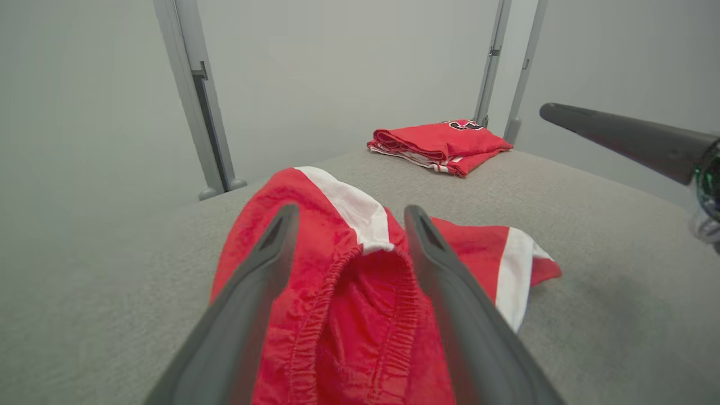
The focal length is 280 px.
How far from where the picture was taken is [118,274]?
231 mm

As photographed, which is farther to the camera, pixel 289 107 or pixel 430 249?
pixel 289 107

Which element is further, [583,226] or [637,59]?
[637,59]

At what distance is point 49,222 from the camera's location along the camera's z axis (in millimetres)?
479

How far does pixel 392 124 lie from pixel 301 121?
323 millimetres

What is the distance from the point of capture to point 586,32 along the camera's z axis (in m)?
0.77

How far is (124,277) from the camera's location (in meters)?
0.23

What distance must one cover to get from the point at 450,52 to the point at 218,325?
3.435 ft

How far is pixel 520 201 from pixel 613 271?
0.394ft

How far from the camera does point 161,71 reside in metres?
0.49

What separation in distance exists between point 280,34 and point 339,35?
151 millimetres

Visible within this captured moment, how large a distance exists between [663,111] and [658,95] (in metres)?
0.04

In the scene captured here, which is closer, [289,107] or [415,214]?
[415,214]

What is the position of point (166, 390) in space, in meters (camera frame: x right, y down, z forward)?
(-0.036, 0.037, 0.049)

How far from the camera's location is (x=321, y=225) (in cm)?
21.8

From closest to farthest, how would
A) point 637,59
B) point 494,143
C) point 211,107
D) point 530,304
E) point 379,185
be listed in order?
1. point 530,304
2. point 379,185
3. point 494,143
4. point 211,107
5. point 637,59

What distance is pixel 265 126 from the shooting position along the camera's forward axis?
2.140 ft

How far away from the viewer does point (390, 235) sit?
0.681 feet

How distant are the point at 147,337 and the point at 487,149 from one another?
48.6cm

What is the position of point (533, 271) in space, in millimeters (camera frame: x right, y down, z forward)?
(132, 60, 205)

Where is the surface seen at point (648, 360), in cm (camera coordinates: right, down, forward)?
(20.6, 11.9, 18.3)

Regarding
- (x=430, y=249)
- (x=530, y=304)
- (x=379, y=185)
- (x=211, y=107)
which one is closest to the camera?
(x=430, y=249)

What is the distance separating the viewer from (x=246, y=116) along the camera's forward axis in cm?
61.7
